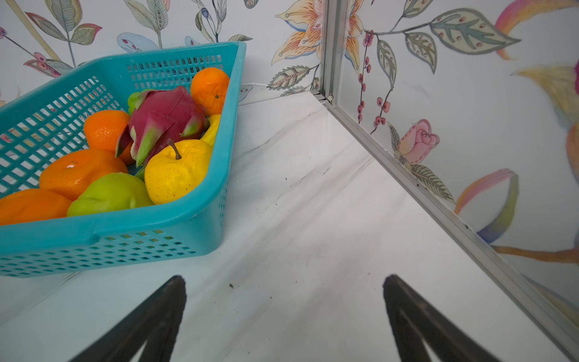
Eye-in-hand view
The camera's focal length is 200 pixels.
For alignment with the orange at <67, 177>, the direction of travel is left.
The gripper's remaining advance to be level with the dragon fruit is 20 centimetres.
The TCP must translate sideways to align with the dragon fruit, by 14 centimetres left.
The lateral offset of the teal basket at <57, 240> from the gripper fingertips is 11 centimetres left.
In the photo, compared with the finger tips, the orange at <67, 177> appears higher.
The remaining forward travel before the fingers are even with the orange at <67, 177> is 13 centimetres.
